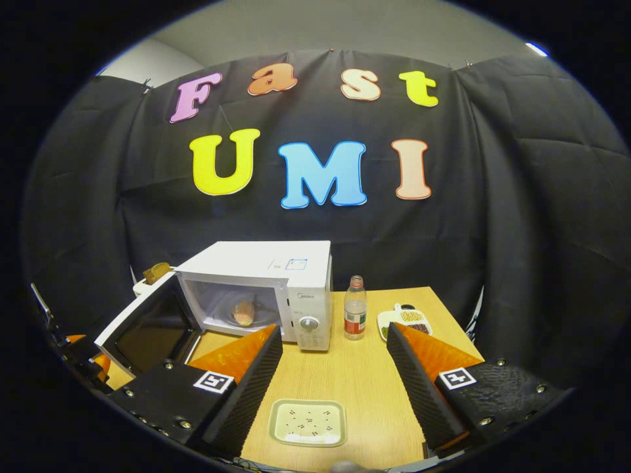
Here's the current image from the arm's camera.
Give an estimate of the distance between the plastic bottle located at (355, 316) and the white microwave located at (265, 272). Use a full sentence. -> The real-world distance between the plastic bottle located at (355, 316) and the white microwave located at (265, 272) is approximately 264 mm.
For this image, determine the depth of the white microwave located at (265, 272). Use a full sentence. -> Along the camera's viewing axis, the white microwave located at (265, 272) is 460 mm out.
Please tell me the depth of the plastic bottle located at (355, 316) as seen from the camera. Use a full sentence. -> The depth of the plastic bottle located at (355, 316) is 507 mm.
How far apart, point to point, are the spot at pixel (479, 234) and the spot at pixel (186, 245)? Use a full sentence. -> The actual distance between the spot at pixel (479, 234) and the spot at pixel (186, 245) is close to 1408 mm.
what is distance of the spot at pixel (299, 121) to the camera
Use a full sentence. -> The camera depth at the spot at pixel (299, 121) is 762 mm.
